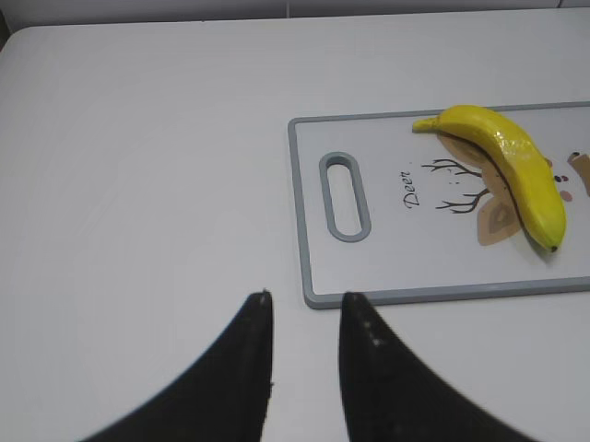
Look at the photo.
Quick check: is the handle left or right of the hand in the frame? right
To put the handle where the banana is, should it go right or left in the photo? right
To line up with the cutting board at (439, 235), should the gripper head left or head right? right
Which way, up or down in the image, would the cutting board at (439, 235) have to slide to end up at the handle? up
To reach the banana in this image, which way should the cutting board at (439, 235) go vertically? up
